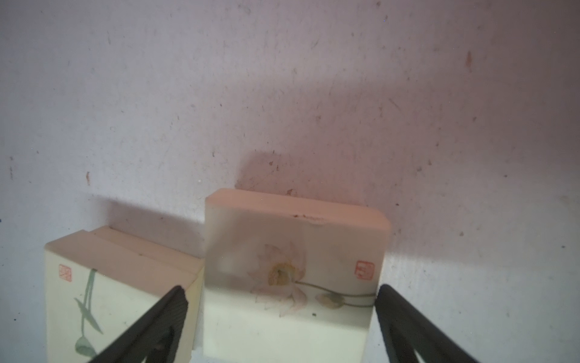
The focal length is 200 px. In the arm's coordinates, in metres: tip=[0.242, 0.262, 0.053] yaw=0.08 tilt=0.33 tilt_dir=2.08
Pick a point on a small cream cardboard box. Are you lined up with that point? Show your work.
Small cream cardboard box: pixel (281, 296)
Where the gripper would land: (283, 293)
Offset right in the image ~ -0.001 m
Offset up in the image ~ -0.001 m
Image right, in the arm's axes = (cos(yaw), sin(yaw)) = (cos(0.08), sin(0.08)) = (0.997, 0.080)
Image up, in the arm's axes = (-sin(yaw), cos(yaw)) = (-0.080, 0.997)
Move = offset right * image right + offset up * image up = -0.001 * (0.997, 0.080) + (-0.001) * (-0.080, 0.997) = (-0.001, -0.001) m
Goal = tip + move = (0.242, 0.262) + (-0.001, -0.001) = (0.241, 0.261) m
Length of the move = sqrt((-0.001)**2 + (-0.001)**2) = 0.001 m
Lined up (within 0.02 m)? 0.001 < 0.02, so yes
